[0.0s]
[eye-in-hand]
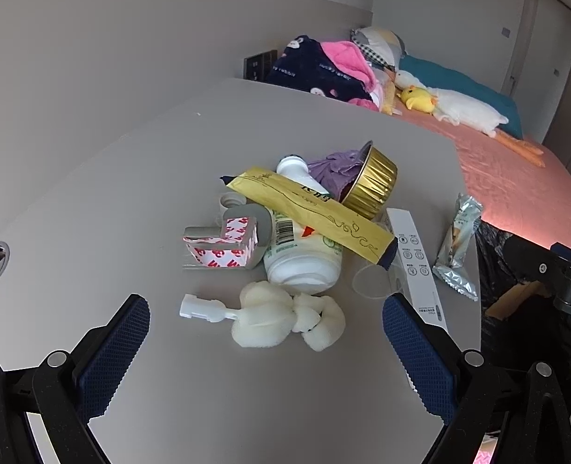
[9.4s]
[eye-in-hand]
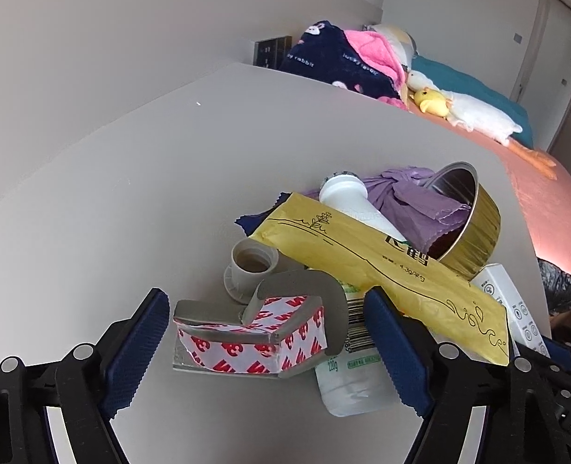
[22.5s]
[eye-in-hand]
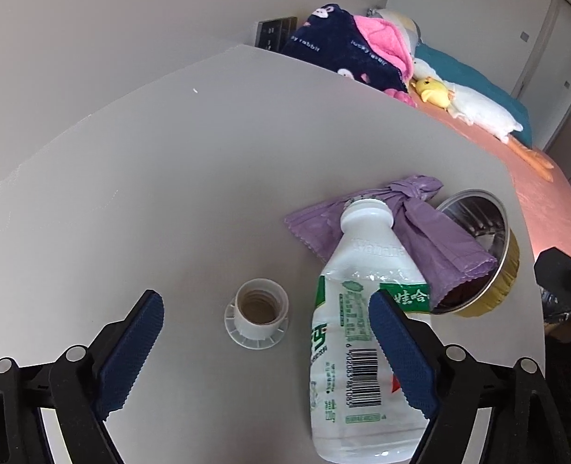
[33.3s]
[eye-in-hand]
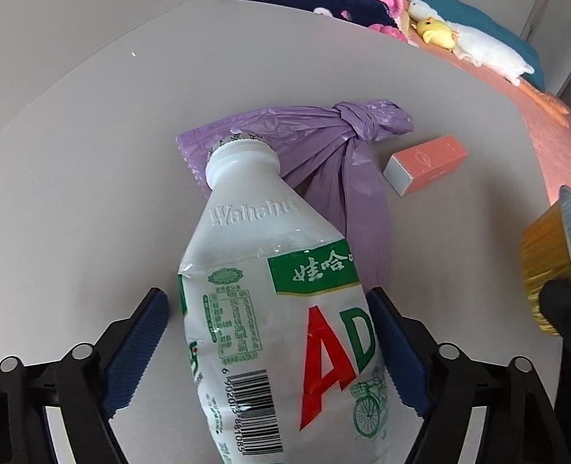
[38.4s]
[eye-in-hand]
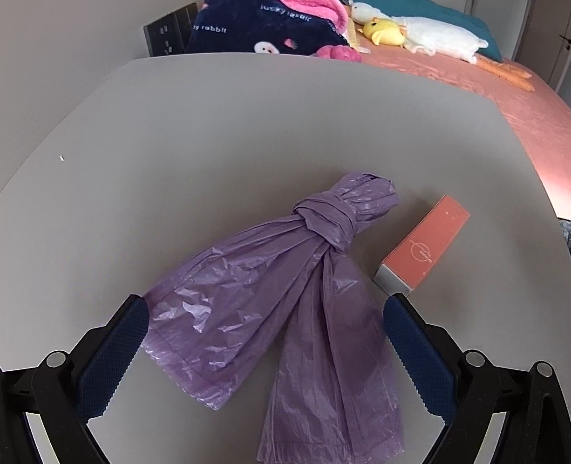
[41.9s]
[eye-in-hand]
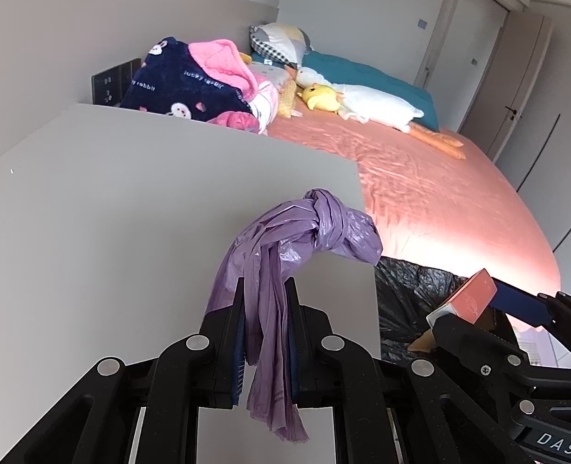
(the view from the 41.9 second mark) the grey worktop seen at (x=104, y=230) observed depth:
214 millimeters.
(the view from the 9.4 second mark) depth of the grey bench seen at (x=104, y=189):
192 millimeters.
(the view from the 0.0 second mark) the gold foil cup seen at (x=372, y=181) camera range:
233 millimeters.
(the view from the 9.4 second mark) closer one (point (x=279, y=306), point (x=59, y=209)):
Point (x=279, y=306).
